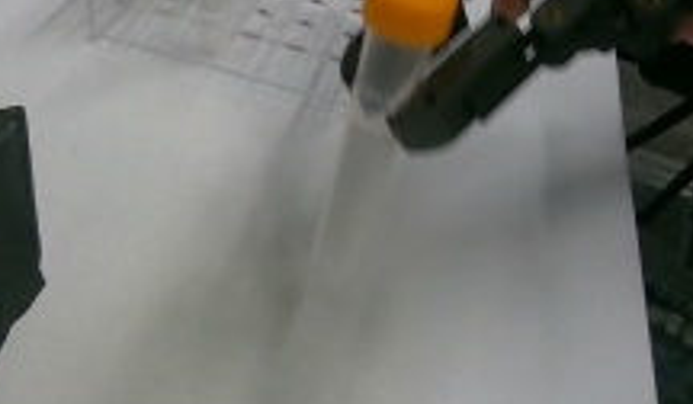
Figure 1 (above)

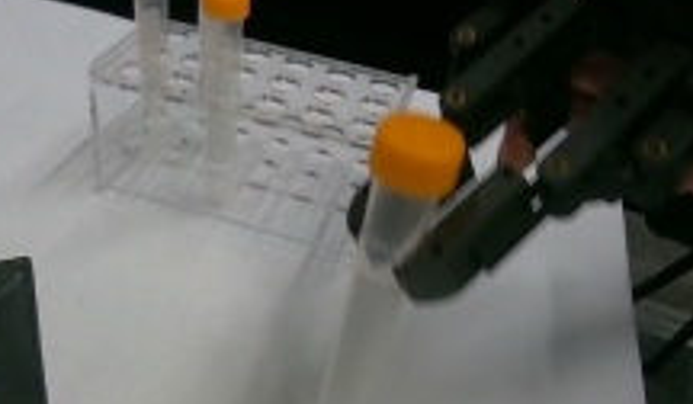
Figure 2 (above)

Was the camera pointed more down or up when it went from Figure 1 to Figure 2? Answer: Up.
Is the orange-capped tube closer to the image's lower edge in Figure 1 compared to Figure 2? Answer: No.
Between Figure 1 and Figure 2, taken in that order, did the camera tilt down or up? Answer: Up.
